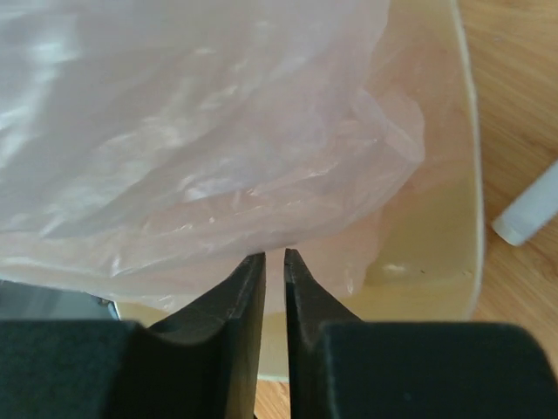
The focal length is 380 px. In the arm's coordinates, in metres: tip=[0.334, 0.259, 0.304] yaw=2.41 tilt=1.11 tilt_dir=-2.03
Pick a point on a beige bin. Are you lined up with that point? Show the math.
Beige bin: pixel (422, 281)
Where the gripper would land if lowered straight down: (411, 267)
Offset right in the image: about 0.011 m
Offset up in the image: about -0.015 m
Image right, in the arm's axes = (cos(yaw), sin(yaw)) = (cos(2.41), sin(2.41)) = (-0.744, 0.668)
Image up, in the arm's axes = (-sin(yaw), cos(yaw)) = (-0.668, -0.744)
Move = offset right * image right + offset up * image up = 0.011 * (-0.744, 0.668) + (-0.015) * (-0.668, -0.744) = (0.002, 0.019) m
Goal = tip + move = (0.334, 0.259) + (0.002, 0.019) = (0.336, 0.278) m
Length of the move = sqrt(0.002^2 + 0.019^2) = 0.019 m
Lined up (within 0.02 m)? 0.019 < 0.02, so yes
